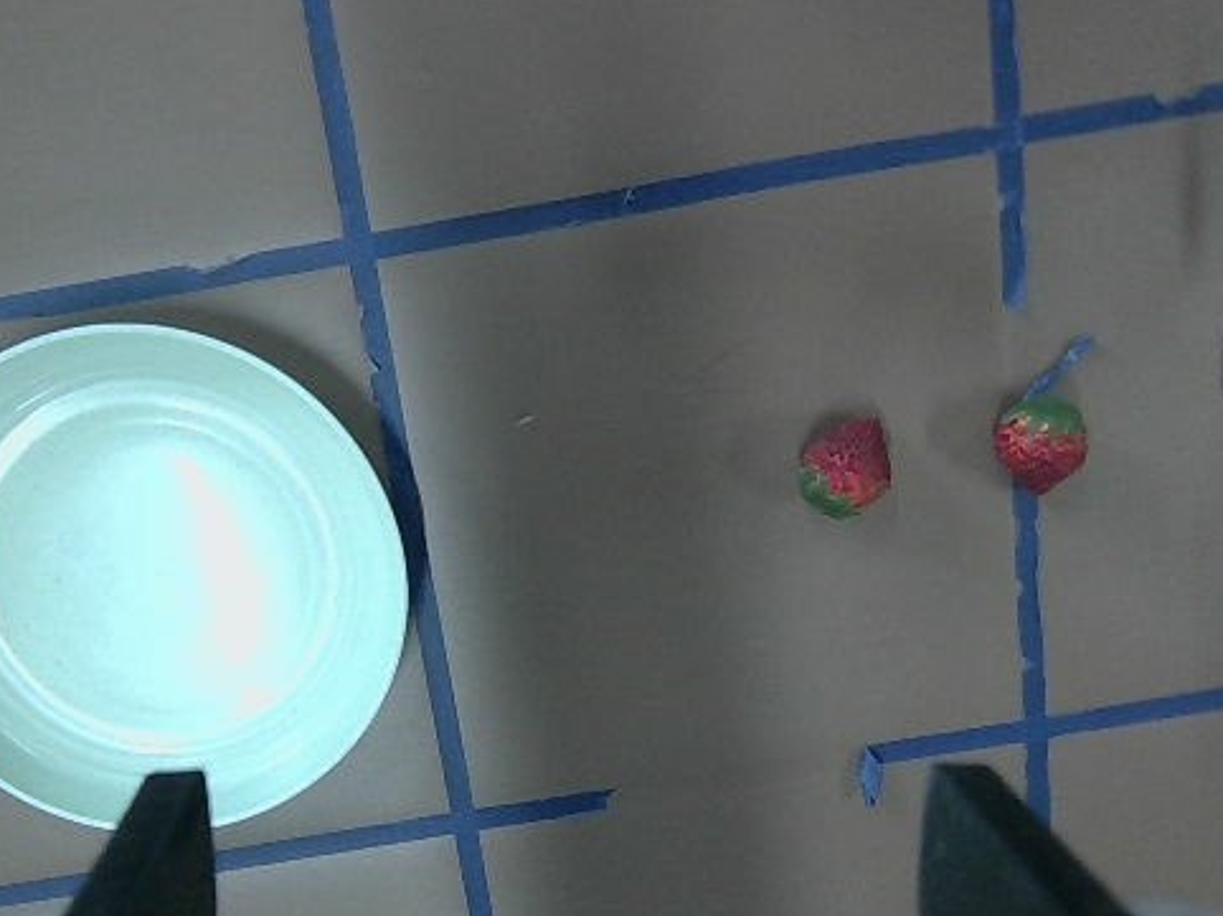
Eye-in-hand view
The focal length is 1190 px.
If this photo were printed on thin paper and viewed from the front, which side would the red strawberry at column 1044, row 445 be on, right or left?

right

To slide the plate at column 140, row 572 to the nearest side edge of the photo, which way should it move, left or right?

left

